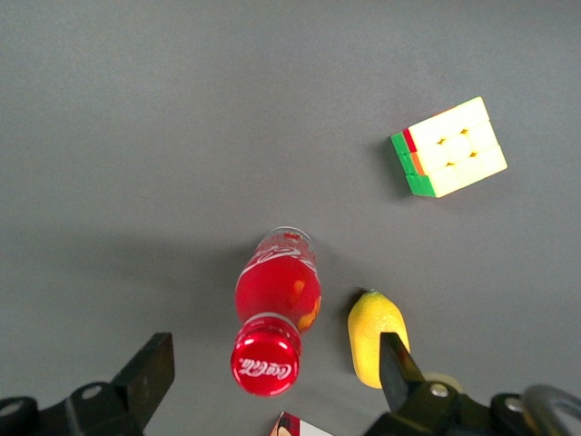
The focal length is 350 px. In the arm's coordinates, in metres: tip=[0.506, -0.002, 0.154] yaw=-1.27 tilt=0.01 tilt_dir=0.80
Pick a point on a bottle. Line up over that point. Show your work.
Bottle: pixel (277, 299)
Going straight down, the gripper lands at: (272, 338)
Gap right in the picture ≈ 0.001 m
Gap up in the picture ≈ 0.011 m
Picture right, in the arm's axes = (cos(yaw), sin(yaw)) = (cos(-1.27), sin(-1.27)) = (0.296, -0.955)
Picture up, in the arm's axes = (-sin(yaw), cos(yaw)) = (0.955, 0.296)
Move = gap right * picture right + gap up * picture up = 0.001 * (0.296, -0.955) + 0.011 * (0.955, 0.296) = (0.011, 0.002) m
Goal = tip + move = (0.506, -0.002) + (0.011, 0.002) = (0.517, 0.000) m
Distance to move = sqrt(0.011^2 + 0.002^2) = 0.011 m
Lined up before moving (within 0.02 m)? 0.011 < 0.02, so yes
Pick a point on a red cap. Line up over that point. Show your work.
Red cap: pixel (265, 361)
Going straight down, the gripper lands at: (272, 338)
Gap right in the picture ≈ -0.002 m
Gap up in the picture ≈ 0.001 m
Picture right, in the arm's axes = (cos(yaw), sin(yaw)) = (cos(-1.27), sin(-1.27)) = (0.296, -0.955)
Picture up, in the arm's axes = (-sin(yaw), cos(yaw)) = (0.955, 0.296)
Move = gap right * picture right + gap up * picture up = -0.002 * (0.296, -0.955) + 0.001 * (0.955, 0.296) = (0.000, 0.002) m
Goal = tip + move = (0.506, -0.002) + (0.000, 0.002) = (0.506, 0.000) m
Distance to move = sqrt(0.000^2 + 0.002^2) = 0.002 m
Lined up before moving (within 0.02 m)? 0.002 < 0.02, so yes
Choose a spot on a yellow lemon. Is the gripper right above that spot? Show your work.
Yellow lemon: pixel (374, 315)
Going straight down, the gripper lands at: (272, 338)
Gap right in the picture ≈ 0.072 m
Gap up in the picture ≈ -0.043 m (as if seen from straight overhead; perspective puts the point's pixel above the landing spot)
Picture right, in the arm's axes = (cos(yaw), sin(yaw)) = (cos(-1.27), sin(-1.27)) = (0.296, -0.955)
Picture up, in the arm's axes = (-sin(yaw), cos(yaw)) = (0.955, 0.296)
Move = gap right * picture right + gap up * picture up = 0.072 * (0.296, -0.955) + (-0.043) * (0.955, 0.296) = (-0.020, -0.081) m
Goal = tip + move = (0.506, -0.002) + (-0.020, -0.081) = (0.486, -0.083) m
Distance to move = sqrt((-0.020)^2 + (-0.081)^2) = 0.083 m
Lined up (within 0.02 m)? 0.083 >= 0.02, so no
